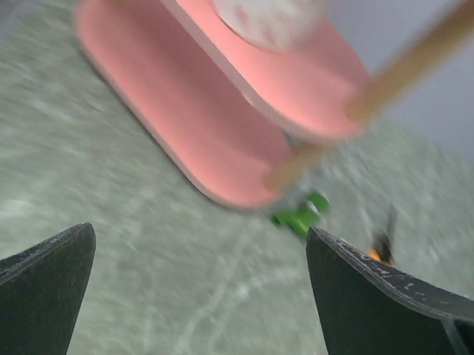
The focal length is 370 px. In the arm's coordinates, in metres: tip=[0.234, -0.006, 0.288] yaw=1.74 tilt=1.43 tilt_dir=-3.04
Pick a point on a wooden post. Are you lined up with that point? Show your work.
Wooden post: at (470, 15)
Going straight down, the gripper lands at: (91, 334)
Error right in the picture: about 0.183 m
Error up in the picture: about 0.183 m
Picture right, in the arm's axes = (cos(yaw), sin(yaw)) = (cos(1.74), sin(1.74)) = (-0.168, 0.986)
Picture up, in the arm's axes = (-sin(yaw), cos(yaw)) = (-0.986, -0.168)
Move = error right * picture right + error up * picture up = 0.183 * (-0.168, 0.986) + 0.183 * (-0.986, -0.168) = (-0.211, 0.150) m
Target = tip + move = (0.234, -0.006) + (-0.211, 0.150) = (0.023, 0.144) m
Distance to move = sqrt((-0.211)^2 + 0.150^2) = 0.259 m
Lined up (within 0.02 m)? 0.259 >= 0.02, so no
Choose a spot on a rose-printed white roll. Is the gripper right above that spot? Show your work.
Rose-printed white roll: at (270, 10)
Going straight down, the gripper lands at: (91, 334)
Error right in the picture: about 0.074 m
Error up in the picture: about 0.240 m
Picture right, in the arm's axes = (cos(yaw), sin(yaw)) = (cos(1.74), sin(1.74)) = (-0.168, 0.986)
Picture up, in the arm's axes = (-sin(yaw), cos(yaw)) = (-0.986, -0.168)
Move = error right * picture right + error up * picture up = 0.074 * (-0.168, 0.986) + 0.240 * (-0.986, -0.168) = (-0.249, 0.033) m
Target = tip + move = (0.234, -0.006) + (-0.249, 0.033) = (-0.015, 0.027) m
Distance to move = sqrt((-0.249)^2 + 0.033^2) = 0.251 m
Lined up (within 0.02 m)? 0.251 >= 0.02, so no
